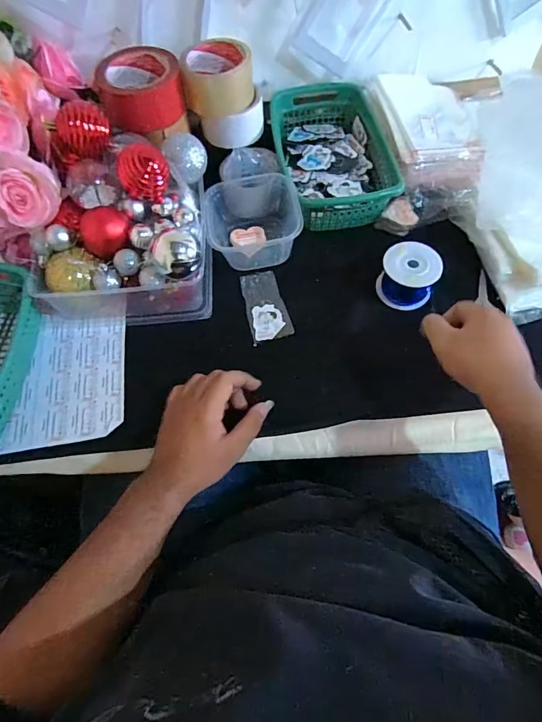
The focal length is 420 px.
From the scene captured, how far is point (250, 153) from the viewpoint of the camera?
1.880 feet

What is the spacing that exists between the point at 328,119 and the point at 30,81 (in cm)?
41.7

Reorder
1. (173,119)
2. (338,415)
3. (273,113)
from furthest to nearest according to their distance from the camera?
1. (273,113)
2. (173,119)
3. (338,415)

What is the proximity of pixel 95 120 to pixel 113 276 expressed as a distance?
16.6 cm

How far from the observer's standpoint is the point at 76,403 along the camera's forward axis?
0.48 meters

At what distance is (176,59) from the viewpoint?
532 mm

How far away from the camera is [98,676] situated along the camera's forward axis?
0.29 meters

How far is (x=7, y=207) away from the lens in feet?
1.47

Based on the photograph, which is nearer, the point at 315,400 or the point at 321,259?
the point at 315,400

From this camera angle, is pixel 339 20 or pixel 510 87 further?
pixel 510 87

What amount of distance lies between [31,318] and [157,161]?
234mm

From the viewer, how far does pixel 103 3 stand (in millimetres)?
525

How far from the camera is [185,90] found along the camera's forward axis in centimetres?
54.4

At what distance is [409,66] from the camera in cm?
63.3

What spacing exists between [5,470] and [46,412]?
0.08 m

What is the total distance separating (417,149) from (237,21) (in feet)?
0.97

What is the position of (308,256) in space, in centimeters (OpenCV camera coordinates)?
(5.0, -14.1, 56.1)

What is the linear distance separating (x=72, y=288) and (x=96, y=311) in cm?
5.9

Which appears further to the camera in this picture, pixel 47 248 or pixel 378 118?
pixel 378 118

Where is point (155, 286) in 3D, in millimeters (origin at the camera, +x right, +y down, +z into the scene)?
(-134, -86, 483)

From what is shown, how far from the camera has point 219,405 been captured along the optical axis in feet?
1.32

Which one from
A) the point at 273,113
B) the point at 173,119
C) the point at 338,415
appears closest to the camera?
the point at 338,415

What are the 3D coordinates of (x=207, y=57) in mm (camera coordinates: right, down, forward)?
(-87, -416, 571)
